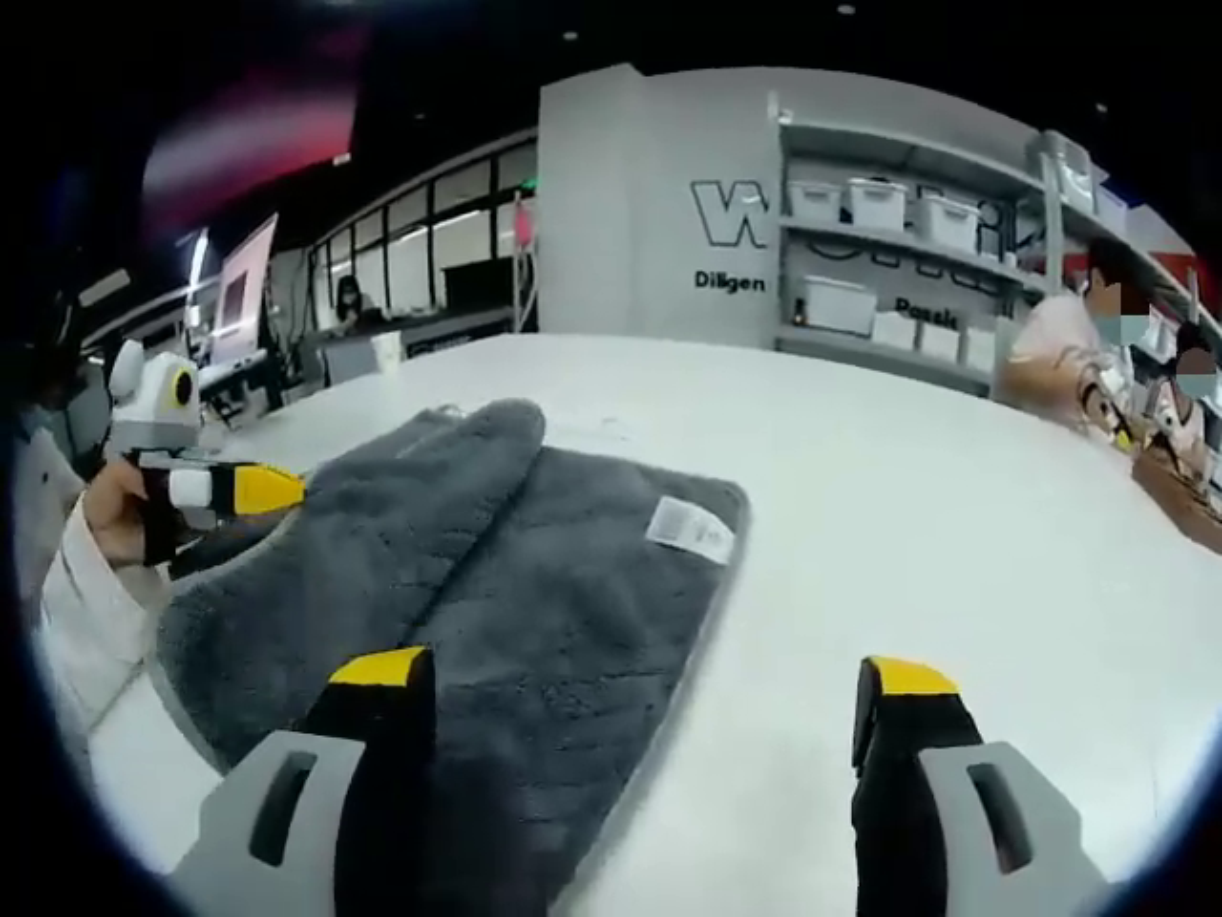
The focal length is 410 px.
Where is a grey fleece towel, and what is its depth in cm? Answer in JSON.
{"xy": [485, 545], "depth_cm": 22.6}
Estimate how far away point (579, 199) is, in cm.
229.8
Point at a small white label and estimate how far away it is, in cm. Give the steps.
Pixel: (684, 526)
Edges: (654, 515), (731, 543)
Span in the image = sqrt((731 - 654)^2 + (543 - 515)^2) = 82 px
Real span: about 4.9 cm
Distance from the camera = focal length * real span / span in the image = 410 * 4.9 / 82 = 24.5 cm
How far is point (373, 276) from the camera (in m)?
4.127
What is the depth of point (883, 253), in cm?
181.7
